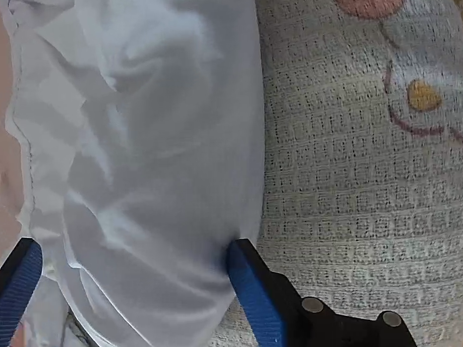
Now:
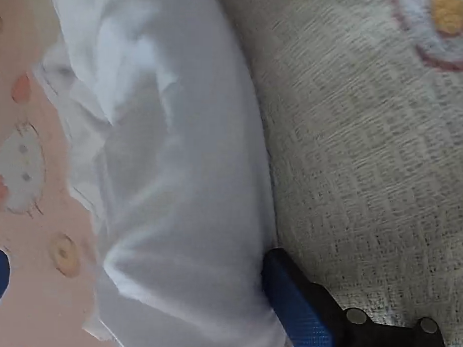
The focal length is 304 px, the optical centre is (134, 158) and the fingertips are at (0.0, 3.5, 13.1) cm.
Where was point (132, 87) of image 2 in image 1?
[152, 49]
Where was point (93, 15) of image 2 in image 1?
out of view
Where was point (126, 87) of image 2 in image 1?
[143, 47]
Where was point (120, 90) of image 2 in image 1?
[134, 47]
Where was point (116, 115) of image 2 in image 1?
[121, 68]
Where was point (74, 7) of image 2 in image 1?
out of view
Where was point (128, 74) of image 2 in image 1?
[153, 37]
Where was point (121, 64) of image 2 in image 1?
[145, 25]
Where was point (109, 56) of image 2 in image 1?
[131, 14]
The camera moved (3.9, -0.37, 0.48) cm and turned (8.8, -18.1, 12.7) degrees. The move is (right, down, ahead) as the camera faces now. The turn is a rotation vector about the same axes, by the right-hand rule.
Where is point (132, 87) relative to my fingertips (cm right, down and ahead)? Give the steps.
In image 1: (152, 49)
Lens distortion: small
With the camera's turn undone = (152, 49) rotated by (-8.8, 18.1, -12.7) degrees = (229, 83)
Disparity in x = 229 − 132 = 97 px
Pixels from centre = 229 − 134 = 95 px
Depth = (focal length × move right − pixels from centre × move ahead) ÷ disparity = (304 × 3.9 − 95 × 0.48) ÷ 97 = (1185.6 − 45.6) ÷ 97 = 1140 ÷ 97 = 11.8 cm
Right of the camera = (x − centre x) × depth ÷ focal length = (132 − 134) × 11.8 ÷ 304 = -0.1 cm
Down from the camera = (y − centre y) × depth ÷ focal length = (87 − 158) × 11.8 ÷ 304 = -2.8 cm
Offset = (right, down, depth) − fingertips = (-0.1, -2.8, 11.8) − (0.0, 3.5, 13.1) = (-0.1, -6.3, -1.3) cm
If I closed now, would that point be between the fingertips? no
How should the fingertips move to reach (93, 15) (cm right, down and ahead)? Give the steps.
In image 1: out of view, so can't triangulate
Depth ≈ 12.1 cm
Right of the camera ≈ -1.8 cm
Down from the camera ≈ -6.3 cm
Offset = (right, down, depth) − fingertips = (-1.8, -6.3, 12.1) − (0.0, 3.5, 13.1) = (-1.8, -9.8, -1.0) cm
If I closed now, would that point be between the fingertips? no
